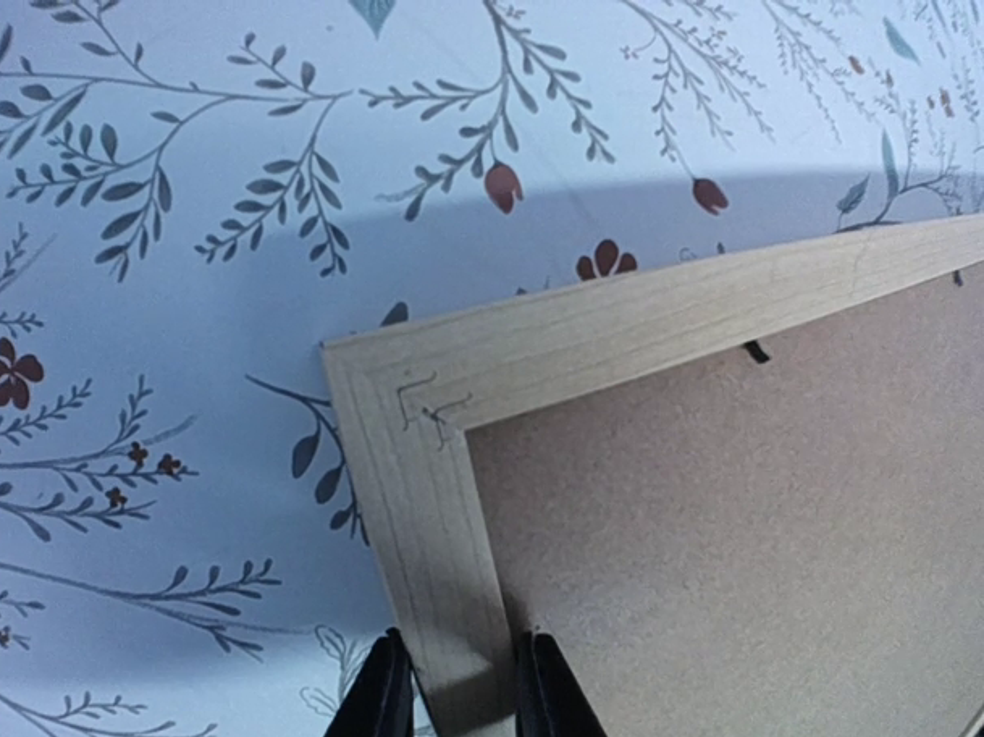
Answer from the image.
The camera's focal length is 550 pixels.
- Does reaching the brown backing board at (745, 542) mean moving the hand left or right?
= right
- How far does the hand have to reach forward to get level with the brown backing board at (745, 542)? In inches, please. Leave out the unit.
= 1.3
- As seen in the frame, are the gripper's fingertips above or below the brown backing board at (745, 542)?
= below
